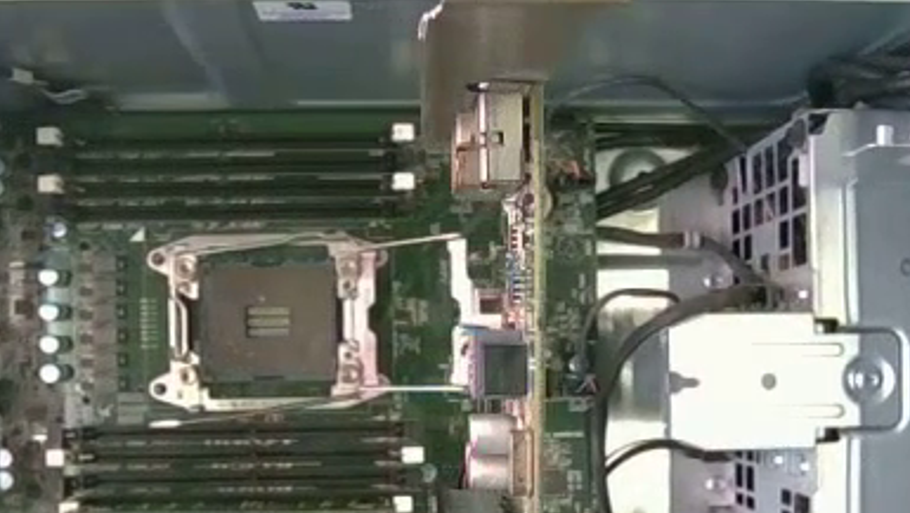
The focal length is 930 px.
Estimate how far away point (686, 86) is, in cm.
37.7
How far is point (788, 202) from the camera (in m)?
0.36
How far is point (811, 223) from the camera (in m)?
0.34
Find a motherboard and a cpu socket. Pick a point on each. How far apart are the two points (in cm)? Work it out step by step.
Motherboard: at (183, 362), depth ≈ 40.0 cm
Cpu socket: at (268, 306), depth ≈ 40.2 cm
Difference in the image plane ≈ 4.4 cm
Depth difference = 40.2 - 40.0 = 0.2 cm
Distance = √(difference in the image plane² + depth difference²) = √(4.4² + 0.2²) = 4.4 cm
